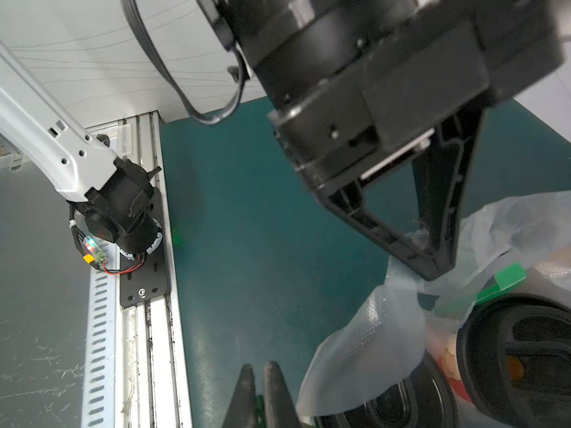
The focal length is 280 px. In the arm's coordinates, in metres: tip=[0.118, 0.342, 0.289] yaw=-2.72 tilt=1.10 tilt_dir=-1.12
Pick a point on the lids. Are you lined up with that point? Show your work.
Lids: at (542, 366)
Where the gripper would land if lowered vertically: (255, 381)
Error right in the image ≈ 0.178 m
Error up in the image ≈ 0.021 m
Image right, in the arm's axes = (cos(yaw), sin(yaw)) = (cos(-2.72), sin(-2.72)) = (-0.912, -0.409)
Image up, in the arm's axes = (-sin(yaw), cos(yaw)) = (0.409, -0.912)
Move = error right · image right + error up · image up = 0.178 · (-0.912, -0.409) + 0.021 · (0.409, -0.912) = (-0.154, -0.092) m
Goal = tip + move = (0.118, 0.342) + (-0.154, -0.092) = (-0.036, 0.250) m
Distance to move = √((-0.154)² + (-0.092)²) = 0.179 m
Lined up (within 0.02 m)? 0.179 ≥ 0.02, so no
